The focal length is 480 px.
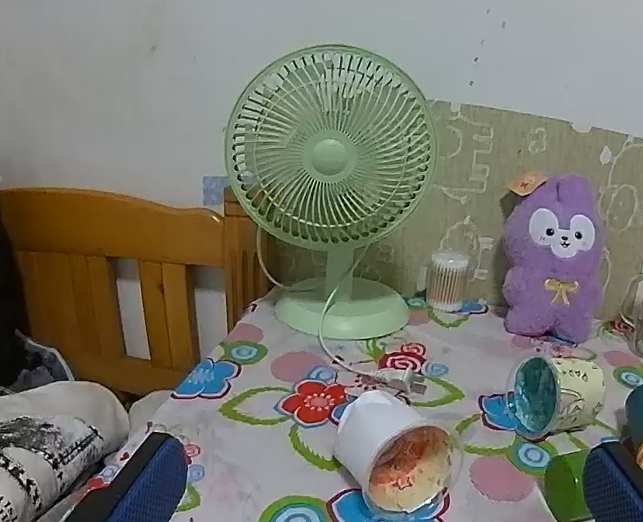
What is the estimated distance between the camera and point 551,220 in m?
0.562

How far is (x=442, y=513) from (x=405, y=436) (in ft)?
0.205

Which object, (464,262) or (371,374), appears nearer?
(371,374)

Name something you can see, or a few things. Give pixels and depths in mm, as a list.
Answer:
- wooden bed [123,272]: 792 mm

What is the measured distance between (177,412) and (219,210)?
0.387 meters

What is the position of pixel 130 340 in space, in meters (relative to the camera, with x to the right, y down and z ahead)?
(-0.360, 0.141, 0.837)

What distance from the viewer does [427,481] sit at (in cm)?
30.7

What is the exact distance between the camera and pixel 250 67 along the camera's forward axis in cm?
66.2

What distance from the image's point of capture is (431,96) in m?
0.624

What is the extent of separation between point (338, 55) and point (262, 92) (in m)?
0.084

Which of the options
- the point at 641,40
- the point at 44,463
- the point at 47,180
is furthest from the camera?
the point at 47,180

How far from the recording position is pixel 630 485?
3.04 inches

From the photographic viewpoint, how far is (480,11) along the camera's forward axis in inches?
22.47

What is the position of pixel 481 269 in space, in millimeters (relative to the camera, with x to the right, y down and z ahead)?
(232, 11, 671)

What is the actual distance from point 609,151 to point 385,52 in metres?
0.348

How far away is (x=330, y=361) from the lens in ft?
1.657

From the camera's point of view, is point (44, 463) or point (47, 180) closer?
point (44, 463)

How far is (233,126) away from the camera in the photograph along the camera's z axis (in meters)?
0.475
